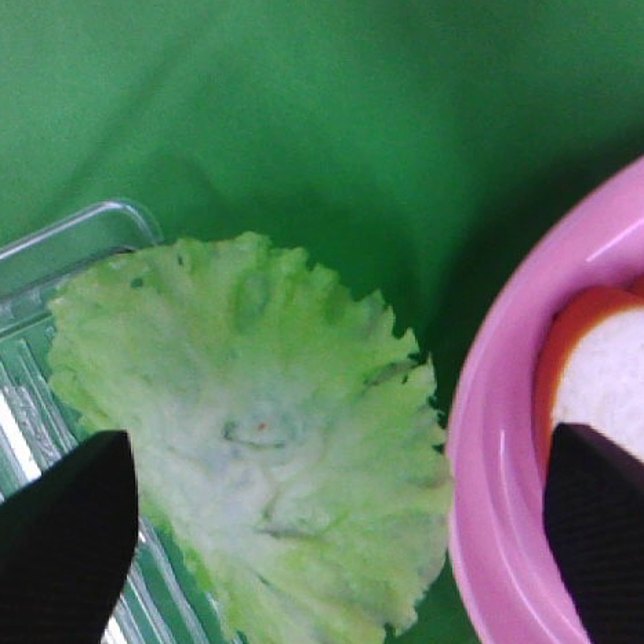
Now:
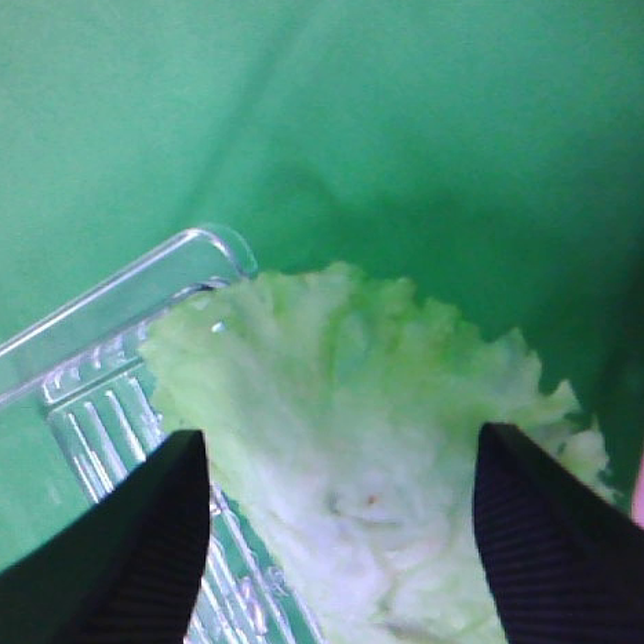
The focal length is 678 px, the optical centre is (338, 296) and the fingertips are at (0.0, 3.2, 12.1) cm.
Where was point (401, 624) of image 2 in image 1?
[279, 527]
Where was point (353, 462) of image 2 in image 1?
[248, 396]
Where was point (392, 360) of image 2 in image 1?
[285, 312]
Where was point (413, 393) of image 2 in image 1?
[300, 339]
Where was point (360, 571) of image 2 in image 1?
[249, 486]
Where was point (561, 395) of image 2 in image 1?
[407, 339]
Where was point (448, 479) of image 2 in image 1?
[324, 406]
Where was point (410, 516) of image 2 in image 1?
[292, 437]
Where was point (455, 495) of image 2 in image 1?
[328, 418]
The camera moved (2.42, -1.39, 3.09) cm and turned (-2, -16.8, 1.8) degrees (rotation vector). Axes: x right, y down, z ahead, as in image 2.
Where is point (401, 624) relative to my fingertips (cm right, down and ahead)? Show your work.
In image 1: (279, 527)
Lens distortion: small
Corrected for the turn = (279, 527) rotated by (2, 16.8, -1.8) degrees = (487, 503)
Disparity in y = 503 - 624 = -121 px
Pixels from centre = 503 - 296 = 207 px
Depth = (focal length · move down - pixels from centre · move ahead) / disparity = (678 · (-1.39) - 207 · 3.09) / (-121) = (-942.42 - 639.63) / (-121) = -1582.05 / (-121) = 13.1 cm
Right of the camera = (x - centre x) · depth / focal length = (401 - 338) · 13.1 / 678 = 1.2 cm
Down from the camera = (y - centre y) · depth / focal length = (624 - 296) · 13.1 / 678 = 6.3 cm
From the fingertips = (right, down, depth) - fingertips = (1.2, 6.3, 13.1) - (0.0, 3.2, 12.1) = (1.2, 3.1, 1.0) cm
Between the fingers? no
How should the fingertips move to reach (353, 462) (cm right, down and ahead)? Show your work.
In image 1: (248, 396)
Lens distortion: small
Corrected for the turn = (248, 396) rotated by (2, 16.8, -1.8) degrees = (451, 372)
Disparity in x = 451 - 353 = 98 px
Pixels from centre = 451 - 338 = 113 px
Depth = (focal length · move right - pixels from centre · move ahead) / disparity = (678 · 2.42 - 113 · 3.09) / 98 = (1640.76 - 349.17) / 98 = 1291.59 / 98 = 13.2 cm
Right of the camera = (x - centre x) · depth / focal length = (353 - 338) · 13.2 / 678 = 0.3 cm
Down from the camera = (y - centre y) · depth / focal length = (462 - 296) · 13.2 / 678 = 3.2 cm
From the fingertips = (right, down, depth) - fingertips = (0.3, 3.2, 13.2) - (0.0, 3.2, 12.1) = (0.3, 0.0, 1.1) cm
Between the fingers? maybe
